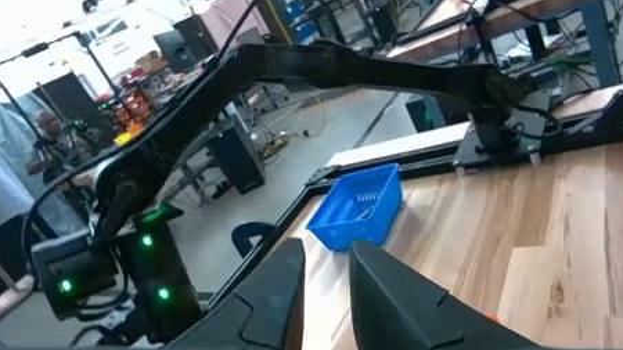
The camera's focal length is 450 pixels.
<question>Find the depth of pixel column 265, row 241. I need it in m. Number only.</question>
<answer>0.79</answer>
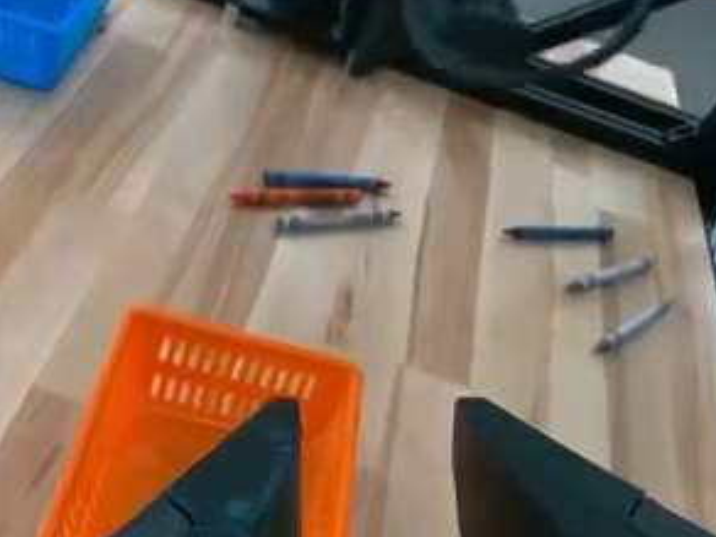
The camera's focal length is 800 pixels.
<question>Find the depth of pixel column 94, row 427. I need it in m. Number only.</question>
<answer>0.32</answer>
